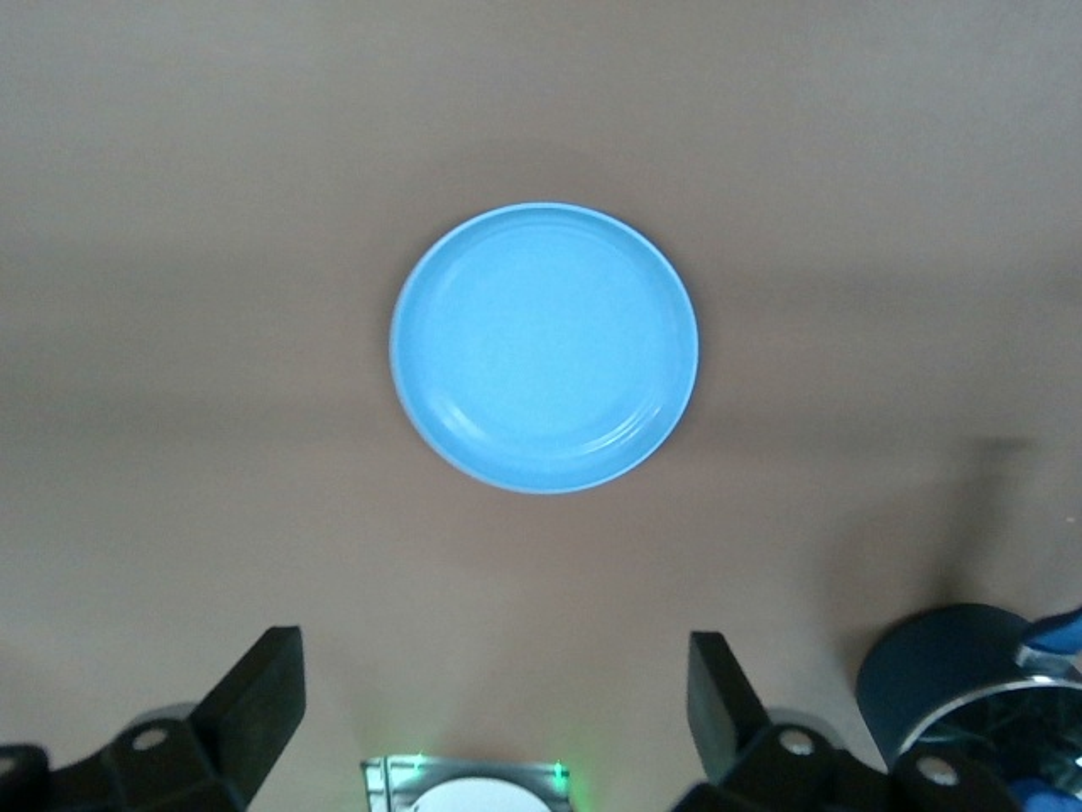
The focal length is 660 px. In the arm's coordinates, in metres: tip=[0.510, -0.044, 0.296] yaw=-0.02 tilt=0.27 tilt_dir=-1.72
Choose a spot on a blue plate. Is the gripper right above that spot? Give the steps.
Blue plate: pixel (546, 339)
Going straight down, the gripper lands at: (539, 332)
Offset right in the picture ≈ 0.005 m
Offset up in the picture ≈ -0.005 m
Picture right, in the arm's axes = (cos(yaw), sin(yaw)) = (cos(-0.02), sin(-0.02)) = (1.000, -0.020)
Picture up, in the arm's axes = (-sin(yaw), cos(yaw)) = (0.020, 1.000)
Move = offset right · picture right + offset up · picture up = 0.005 · (1.000, -0.020) + (-0.005) · (0.020, 1.000) = (0.005, -0.005) m
New position = tip + move = (0.510, -0.044) + (0.005, -0.005) = (0.515, -0.049) m
Distance to move = √(0.005² + (-0.005)²) = 0.007 m
Lined up (within 0.02 m)? 0.007 < 0.02, so yes
